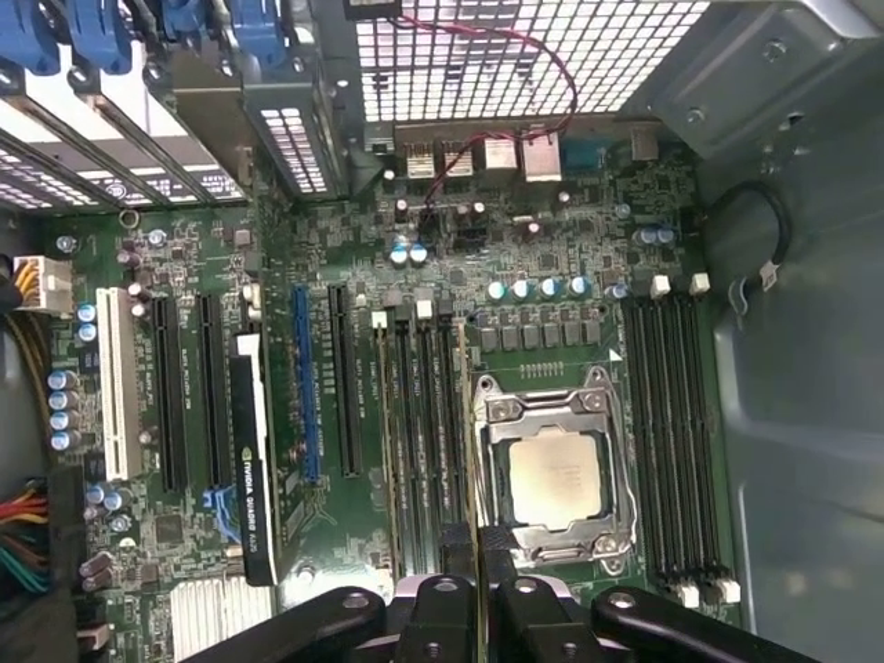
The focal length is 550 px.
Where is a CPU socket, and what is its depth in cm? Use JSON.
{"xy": [554, 484], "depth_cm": 26.1}
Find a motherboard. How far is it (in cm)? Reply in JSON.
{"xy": [323, 386], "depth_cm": 26.2}
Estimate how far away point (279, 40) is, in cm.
14.9
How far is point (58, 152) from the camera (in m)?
0.191
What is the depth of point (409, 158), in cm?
25.5
